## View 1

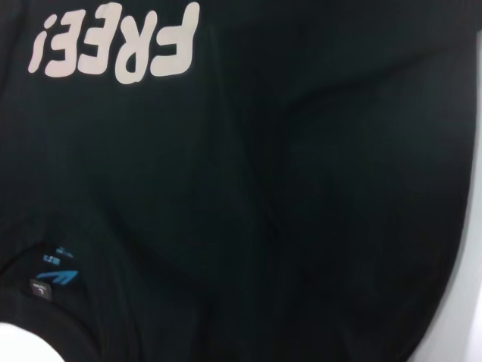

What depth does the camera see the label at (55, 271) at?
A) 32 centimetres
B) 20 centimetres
A
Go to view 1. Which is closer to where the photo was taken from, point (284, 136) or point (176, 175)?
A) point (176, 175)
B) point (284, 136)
B
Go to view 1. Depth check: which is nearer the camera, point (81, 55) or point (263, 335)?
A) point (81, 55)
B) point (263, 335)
B
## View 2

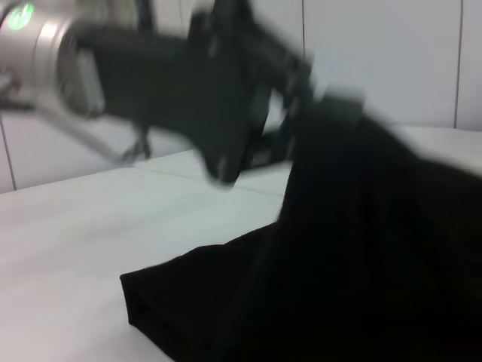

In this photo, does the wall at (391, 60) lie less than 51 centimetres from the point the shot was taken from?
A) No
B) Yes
A
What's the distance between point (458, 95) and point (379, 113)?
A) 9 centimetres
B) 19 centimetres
B
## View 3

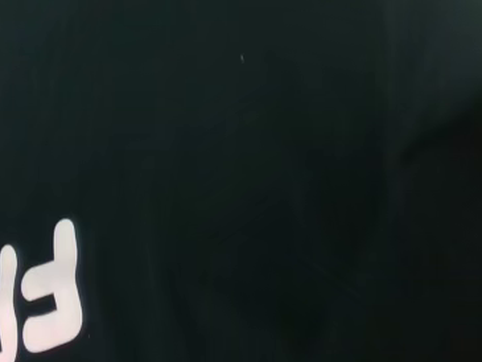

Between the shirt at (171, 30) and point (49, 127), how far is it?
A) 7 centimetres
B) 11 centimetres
A
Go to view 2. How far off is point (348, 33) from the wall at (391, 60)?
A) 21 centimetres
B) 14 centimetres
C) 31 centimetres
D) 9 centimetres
B
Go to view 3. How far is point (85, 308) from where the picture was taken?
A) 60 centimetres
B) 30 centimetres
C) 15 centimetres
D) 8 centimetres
B
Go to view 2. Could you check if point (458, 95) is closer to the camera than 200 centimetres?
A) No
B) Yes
B
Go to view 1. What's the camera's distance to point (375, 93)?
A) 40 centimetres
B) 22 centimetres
B
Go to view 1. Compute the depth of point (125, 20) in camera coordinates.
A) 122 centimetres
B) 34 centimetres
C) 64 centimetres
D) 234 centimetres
B
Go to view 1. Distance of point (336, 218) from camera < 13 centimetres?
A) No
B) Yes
A
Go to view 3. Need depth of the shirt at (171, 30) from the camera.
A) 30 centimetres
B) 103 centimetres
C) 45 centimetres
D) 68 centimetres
A
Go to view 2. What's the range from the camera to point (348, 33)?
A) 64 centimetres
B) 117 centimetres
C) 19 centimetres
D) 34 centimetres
B
